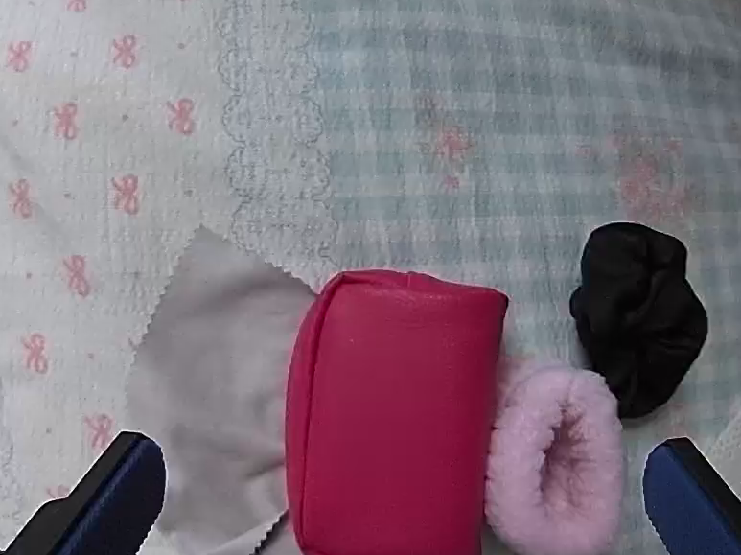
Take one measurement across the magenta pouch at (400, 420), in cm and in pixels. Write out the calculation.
True size ~ 6.9 cm
Opposite edges: (285, 408), (492, 430)
Size in pixels = sqrt((492 - 285)**2 + (430 - 408)**2) = 208 px
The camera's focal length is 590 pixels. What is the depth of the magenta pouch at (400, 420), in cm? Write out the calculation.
Distance from the camera = focal length * true size / size in pixels = 590 * 6.9 / 208 = 19.6 cm
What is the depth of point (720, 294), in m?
0.256
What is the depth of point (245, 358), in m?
0.213
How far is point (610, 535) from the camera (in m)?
0.188
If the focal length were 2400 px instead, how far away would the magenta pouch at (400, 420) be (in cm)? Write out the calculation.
Distance from the camera = focal length * true size / size in pixels = 2400 * 6.9 / 208 = 79.6 cm
